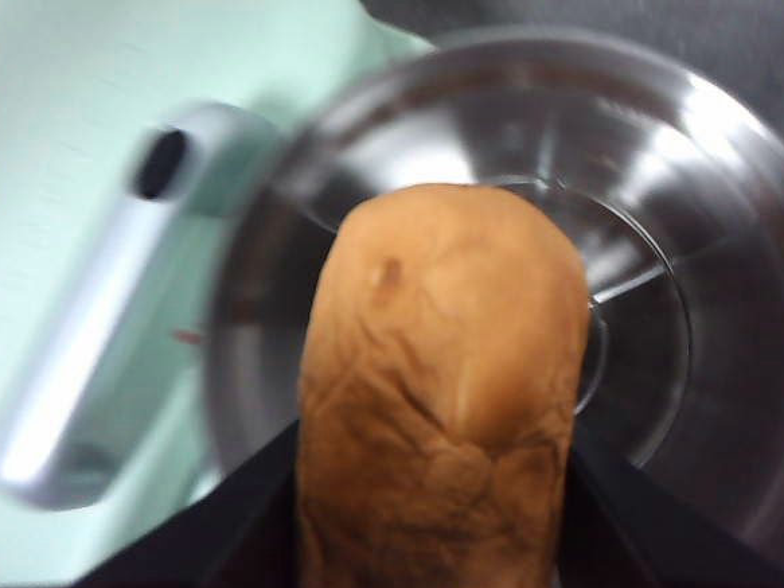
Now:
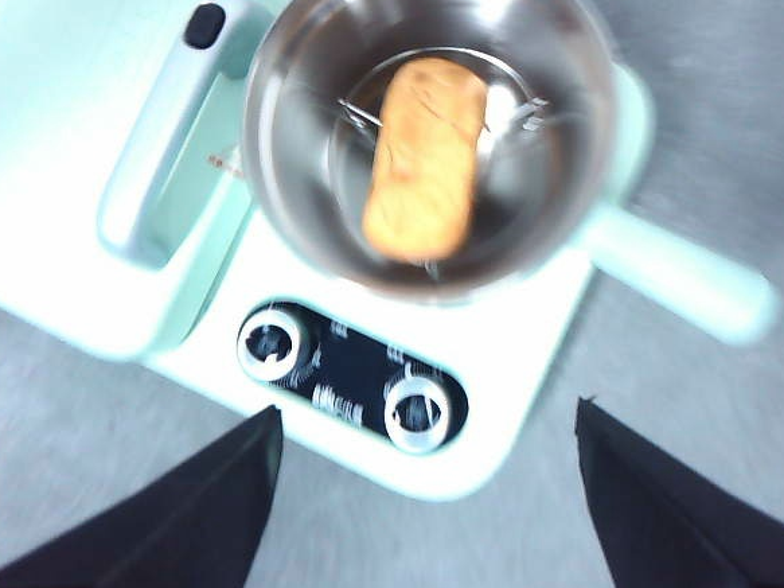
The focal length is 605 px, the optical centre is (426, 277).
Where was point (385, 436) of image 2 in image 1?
out of view
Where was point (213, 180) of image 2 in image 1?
[179, 362]
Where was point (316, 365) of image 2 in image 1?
out of view
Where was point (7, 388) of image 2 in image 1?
out of view
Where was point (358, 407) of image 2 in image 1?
out of view
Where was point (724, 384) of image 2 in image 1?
out of view
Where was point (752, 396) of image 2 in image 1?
out of view
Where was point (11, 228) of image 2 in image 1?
out of view
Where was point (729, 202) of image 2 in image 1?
out of view
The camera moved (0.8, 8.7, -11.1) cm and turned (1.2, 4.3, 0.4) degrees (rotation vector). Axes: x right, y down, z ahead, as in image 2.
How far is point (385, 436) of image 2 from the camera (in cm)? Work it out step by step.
In image 1: out of view, so can't triangulate
Estimated depth ~ 32.6 cm
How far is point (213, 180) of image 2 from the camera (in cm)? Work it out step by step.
In image 1: (179, 362)
Lens distortion: small
Without the rotation = (179, 362) rotated by (-1.2, -4.3, -0.4) degrees = (124, 380)
Shift in y = 380 - 180 = 200 px
Pixels from centre = 380 - 277 = 103 px
Depth = (focal length * move down - pixels from centre * move ahead) / shift = (605 * 8.7 - 103 * (-11.1)) / 200 = (5263.5 - (-1143.3)) / 200 = 6406.8 / 200 = 32.0 cm
